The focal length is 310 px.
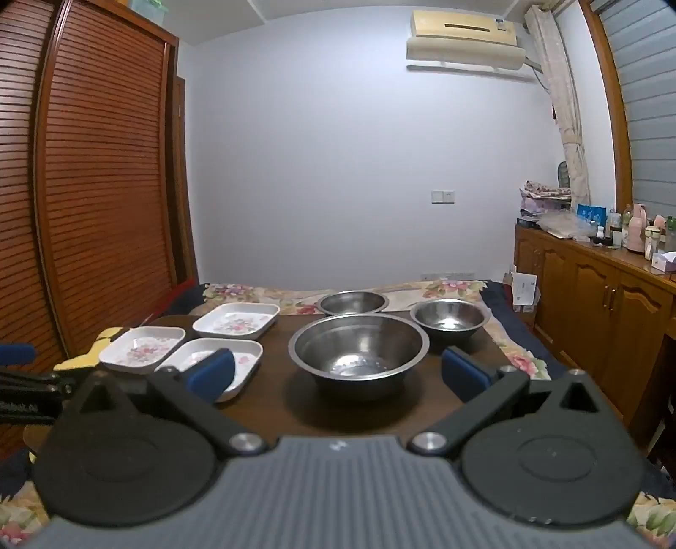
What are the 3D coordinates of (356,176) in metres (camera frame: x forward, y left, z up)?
(2.114, -0.118, 0.709)

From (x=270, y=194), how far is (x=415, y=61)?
1.477 m

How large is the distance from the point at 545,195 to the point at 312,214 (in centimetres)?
165.9

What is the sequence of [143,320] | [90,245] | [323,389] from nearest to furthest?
[323,389] < [90,245] < [143,320]

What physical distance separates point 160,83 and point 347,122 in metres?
1.312

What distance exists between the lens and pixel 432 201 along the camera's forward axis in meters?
2.107

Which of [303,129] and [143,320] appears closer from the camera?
[143,320]

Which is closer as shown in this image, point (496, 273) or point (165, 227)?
point (165, 227)

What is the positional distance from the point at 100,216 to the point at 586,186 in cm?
259.2

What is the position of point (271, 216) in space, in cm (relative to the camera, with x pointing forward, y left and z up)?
(224.6, 50.7, 45.0)

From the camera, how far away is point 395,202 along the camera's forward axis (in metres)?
2.139

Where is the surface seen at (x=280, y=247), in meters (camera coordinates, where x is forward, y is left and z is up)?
(2.303, 0.443, 0.221)

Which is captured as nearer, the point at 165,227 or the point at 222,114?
the point at 165,227

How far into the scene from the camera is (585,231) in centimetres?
138.5

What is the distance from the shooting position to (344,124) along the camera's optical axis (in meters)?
2.019

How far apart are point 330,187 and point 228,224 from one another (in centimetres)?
84.0

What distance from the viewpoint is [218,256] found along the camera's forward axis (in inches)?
93.69

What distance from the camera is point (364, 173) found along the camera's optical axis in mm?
2103

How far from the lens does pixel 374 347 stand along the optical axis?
1.470 ft

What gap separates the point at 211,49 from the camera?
1.915 meters

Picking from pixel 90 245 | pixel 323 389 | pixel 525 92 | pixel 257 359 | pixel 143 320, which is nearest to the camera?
pixel 323 389

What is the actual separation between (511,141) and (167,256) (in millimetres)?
2343

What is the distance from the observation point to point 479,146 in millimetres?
1955
